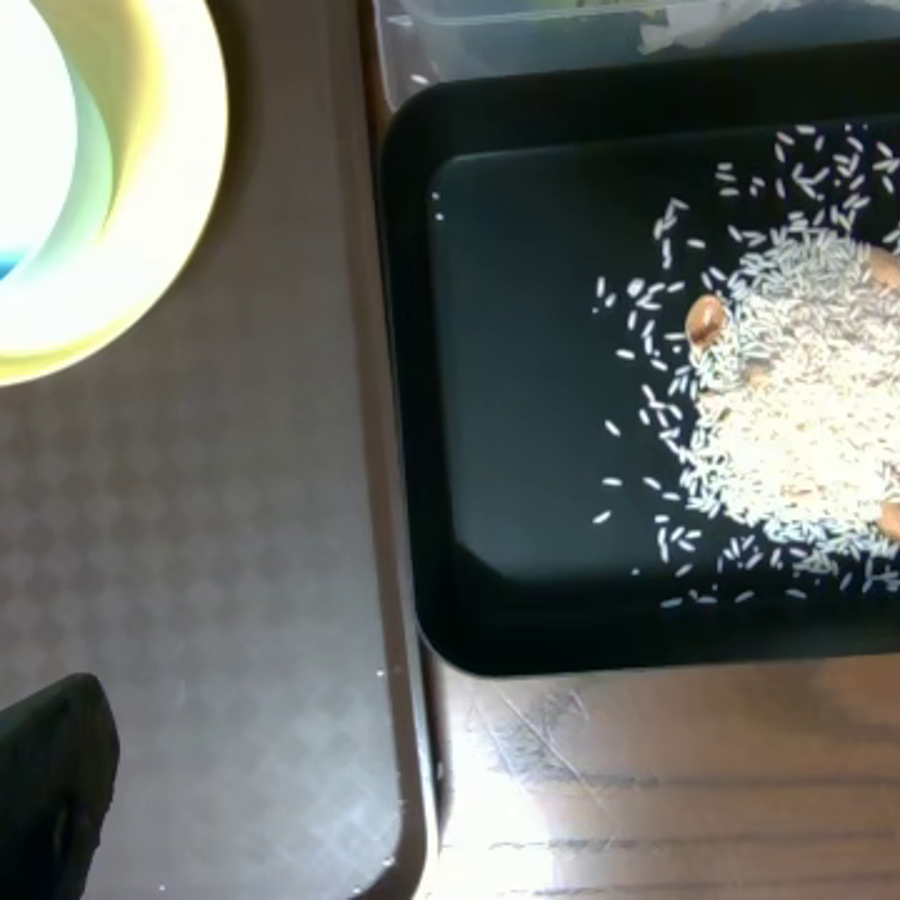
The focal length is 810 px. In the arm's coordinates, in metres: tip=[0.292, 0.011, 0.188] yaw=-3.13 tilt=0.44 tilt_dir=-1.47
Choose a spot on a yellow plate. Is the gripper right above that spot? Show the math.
Yellow plate: at (141, 46)
Where the gripper would land: (524, 551)
Gap right in the image ≈ -0.134 m
Gap up in the image ≈ 0.177 m
Image right, in the arm's axes = (cos(yaw), sin(yaw)) = (cos(-3.13), sin(-3.13)) = (-1.000, -0.012)
Image up, in the arm's axes = (-sin(yaw), cos(yaw)) = (0.012, -1.000)
Move = gap right × image right + gap up × image up = -0.134 × (-1.000, -0.012) + 0.177 × (0.012, -1.000) = (0.136, -0.175) m
Goal = tip + move = (0.292, 0.011) + (0.136, -0.175) = (0.428, -0.164) m
Distance to move = √(0.136² + (-0.175)²) = 0.222 m
Lined up (within 0.02 m)? 0.222 ≥ 0.02, so no
